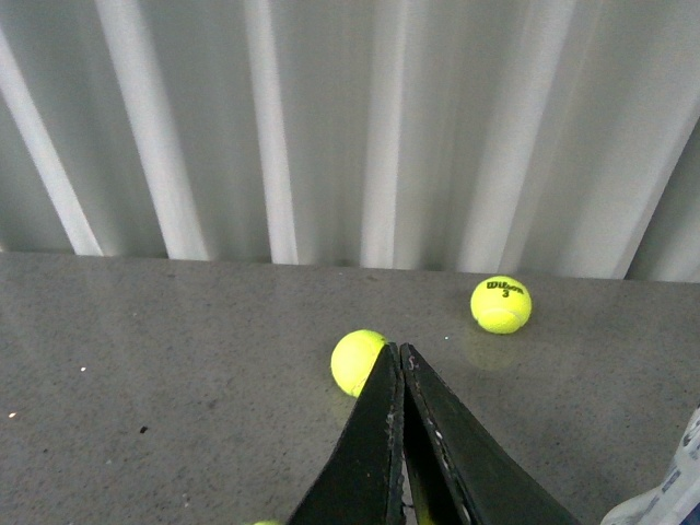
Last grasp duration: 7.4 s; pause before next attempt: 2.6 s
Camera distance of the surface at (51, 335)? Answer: approximately 0.504 m
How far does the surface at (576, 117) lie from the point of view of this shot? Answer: approximately 0.523 m
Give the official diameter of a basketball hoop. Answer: 18 inches (about 46 cm)
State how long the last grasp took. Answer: The last grasp took 7.4 seconds.
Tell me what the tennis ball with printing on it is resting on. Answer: The tennis ball with printing on it is resting on a dark grey speckled surface.
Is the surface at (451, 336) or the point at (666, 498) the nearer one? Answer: the point at (666, 498)
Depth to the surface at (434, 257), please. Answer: approximately 0.654 m
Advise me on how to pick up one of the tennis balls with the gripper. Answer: Grip it around the middle, squeezing gently so it doesn't roll.
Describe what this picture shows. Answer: Yellow tennis balls lie on a dark speckled surface in front of a pale grey curtain, with dark gripper fingers in the foreground and part of a white object at the right edge.
